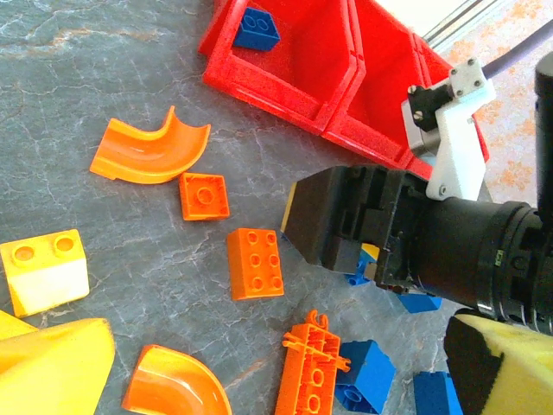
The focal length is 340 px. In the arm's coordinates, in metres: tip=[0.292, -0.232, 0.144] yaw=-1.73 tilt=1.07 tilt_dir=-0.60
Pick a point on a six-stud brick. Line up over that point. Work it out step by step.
Six-stud brick: at (254, 262)
Spot straight below the gripper: (137, 356)
Offset right in the picture ≈ 0.065 m
Offset up in the picture ≈ 0.062 m
Picture right, in the arm's axes = (cos(yaw), sin(yaw)) = (cos(-1.73), sin(-1.73)) = (-0.159, -0.987)
Picture up, in the arm's axes = (-sin(yaw), cos(yaw)) = (0.987, -0.159)
Move = offset right * picture right + offset up * picture up = 0.065 * (-0.159, -0.987) + 0.062 * (0.987, -0.159) = (0.051, -0.074) m
Goal = tip + move = (0.292, -0.232) + (0.051, -0.074) = (0.343, -0.306) m
Distance to move = sqrt(0.051^2 + (-0.074)^2) = 0.090 m
Already lined up (within 0.02 m)? 0.090 >= 0.02, so no
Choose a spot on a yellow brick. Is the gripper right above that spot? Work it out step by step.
Yellow brick: at (43, 272)
Spot straight below the gripper: (137, 356)
Offset right in the picture ≈ -0.055 m
Offset up in the picture ≈ 0.033 m
Picture right, in the arm's axes = (cos(yaw), sin(yaw)) = (cos(-1.73), sin(-1.73)) = (-0.159, -0.987)
Picture up, in the arm's axes = (-sin(yaw), cos(yaw)) = (0.987, -0.159)
Move = offset right * picture right + offset up * picture up = -0.055 * (-0.159, -0.987) + 0.033 * (0.987, -0.159) = (0.041, 0.049) m
Goal = tip + move = (0.292, -0.232) + (0.041, 0.049) = (0.333, -0.183) m
Distance to move = sqrt(0.041^2 + 0.049^2) = 0.064 m
Lined up (within 0.02 m)? 0.064 >= 0.02, so no
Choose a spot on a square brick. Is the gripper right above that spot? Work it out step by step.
Square brick: at (204, 196)
Spot straight below the gripper: (137, 356)
Offset right in the picture ≈ 0.028 m
Offset up in the picture ≈ 0.107 m
Picture right, in the arm's axes = (cos(yaw), sin(yaw)) = (cos(-1.73), sin(-1.73)) = (-0.159, -0.987)
Picture up, in the arm's axes = (-sin(yaw), cos(yaw)) = (0.987, -0.159)
Move = offset right * picture right + offset up * picture up = 0.028 * (-0.159, -0.987) + 0.107 * (0.987, -0.159) = (0.101, -0.045) m
Goal = tip + move = (0.292, -0.232) + (0.101, -0.045) = (0.393, -0.277) m
Distance to move = sqrt(0.101^2 + (-0.045)^2) = 0.111 m
Lined up (within 0.02 m)? 0.111 >= 0.02, so no
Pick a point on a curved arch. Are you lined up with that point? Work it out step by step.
Curved arch: at (149, 152)
Spot straight below the gripper: (137, 356)
Offset right in the picture ≈ -0.016 m, ignoring height (the point only appears right of the landing spot because of the viewpoint)
Offset up in the picture ≈ 0.124 m
Picture right, in the arm's axes = (cos(yaw), sin(yaw)) = (cos(-1.73), sin(-1.73)) = (-0.159, -0.987)
Picture up, in the arm's axes = (-sin(yaw), cos(yaw)) = (0.987, -0.159)
Move = offset right * picture right + offset up * picture up = -0.016 * (-0.159, -0.987) + 0.124 * (0.987, -0.159) = (0.125, -0.004) m
Goal = tip + move = (0.292, -0.232) + (0.125, -0.004) = (0.417, -0.236) m
Distance to move = sqrt(0.125^2 + (-0.004)^2) = 0.125 m
Lined up (within 0.02 m)? 0.125 >= 0.02, so no
